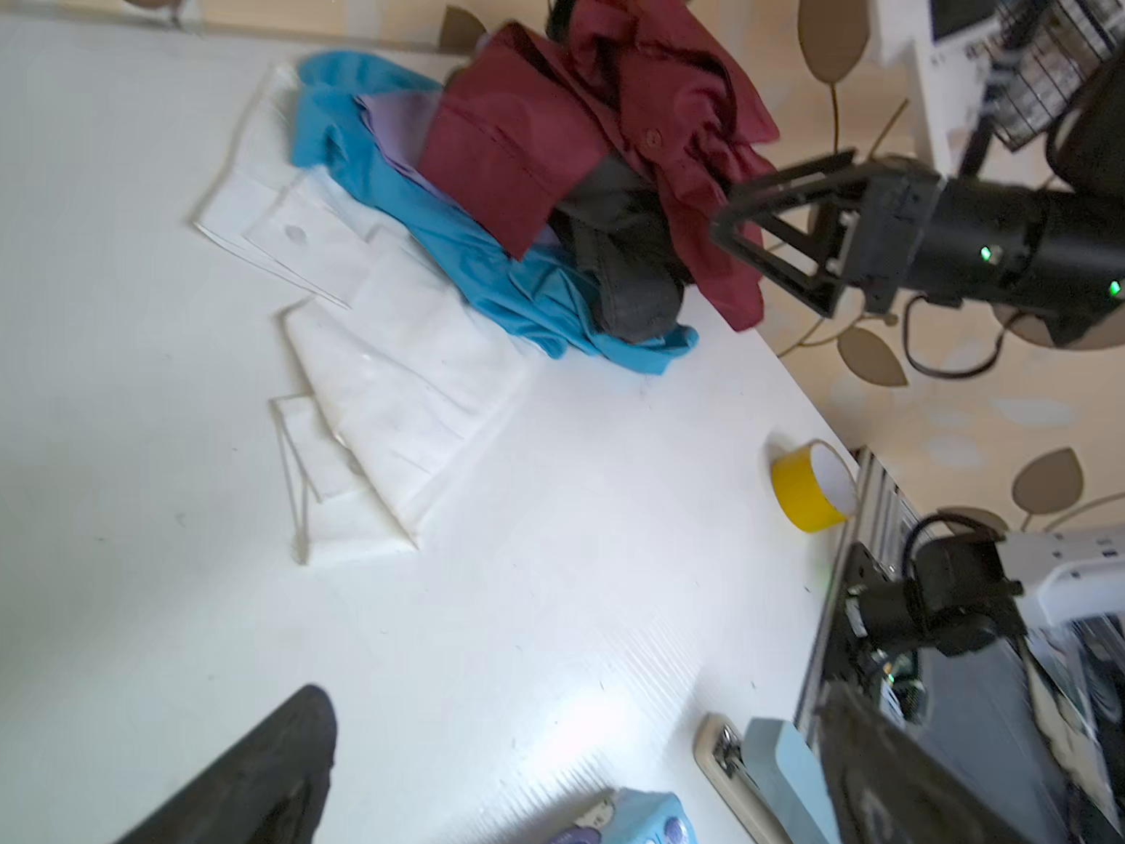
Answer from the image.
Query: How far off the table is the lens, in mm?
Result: It's 294 mm up.
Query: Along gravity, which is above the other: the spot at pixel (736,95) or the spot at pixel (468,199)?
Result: The spot at pixel (736,95) is higher.
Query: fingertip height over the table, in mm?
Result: The drop is 204 mm.
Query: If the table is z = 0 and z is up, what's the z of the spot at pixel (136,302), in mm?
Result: It's 0 mm up.
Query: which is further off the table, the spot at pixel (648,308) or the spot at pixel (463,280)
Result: The spot at pixel (648,308) is higher.
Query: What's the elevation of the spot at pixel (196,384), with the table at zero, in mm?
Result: It's 0 mm up.
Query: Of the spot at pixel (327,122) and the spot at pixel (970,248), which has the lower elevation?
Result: The spot at pixel (327,122) is lower.
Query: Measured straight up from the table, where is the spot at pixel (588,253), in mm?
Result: Its height is 58 mm.
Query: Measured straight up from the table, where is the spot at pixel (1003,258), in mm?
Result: It's 273 mm up.
